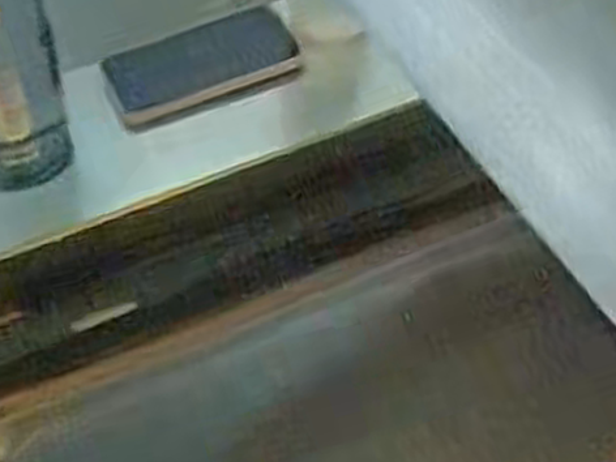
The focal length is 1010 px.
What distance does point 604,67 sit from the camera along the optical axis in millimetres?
890

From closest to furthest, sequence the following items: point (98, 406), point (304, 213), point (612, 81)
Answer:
point (98, 406)
point (304, 213)
point (612, 81)

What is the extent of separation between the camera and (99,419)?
0.724m

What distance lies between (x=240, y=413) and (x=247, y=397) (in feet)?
0.041

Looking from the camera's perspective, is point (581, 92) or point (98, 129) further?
point (581, 92)

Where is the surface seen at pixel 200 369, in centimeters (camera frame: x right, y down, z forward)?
(-8.0, 10.3, 74.9)

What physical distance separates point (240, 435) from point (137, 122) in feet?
0.865

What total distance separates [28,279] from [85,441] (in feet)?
0.434

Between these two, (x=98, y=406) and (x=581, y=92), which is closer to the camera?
(x=98, y=406)

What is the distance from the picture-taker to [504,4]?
2.805ft

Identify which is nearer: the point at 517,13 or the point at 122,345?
the point at 122,345

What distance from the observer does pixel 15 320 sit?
2.444ft

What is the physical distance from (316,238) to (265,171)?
0.066 meters

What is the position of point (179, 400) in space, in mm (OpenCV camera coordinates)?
(-95, 125, 740)

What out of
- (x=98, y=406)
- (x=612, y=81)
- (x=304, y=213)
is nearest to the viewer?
(x=98, y=406)

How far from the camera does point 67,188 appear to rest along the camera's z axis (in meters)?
0.802

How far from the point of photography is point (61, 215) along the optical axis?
814mm

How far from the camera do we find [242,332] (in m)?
0.758

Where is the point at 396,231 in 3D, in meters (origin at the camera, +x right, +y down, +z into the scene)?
(0.068, 0.001, 0.819)

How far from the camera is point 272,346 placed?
75.7 centimetres

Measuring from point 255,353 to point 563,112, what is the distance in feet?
1.183

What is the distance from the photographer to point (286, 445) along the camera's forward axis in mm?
738

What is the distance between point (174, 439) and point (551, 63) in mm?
451
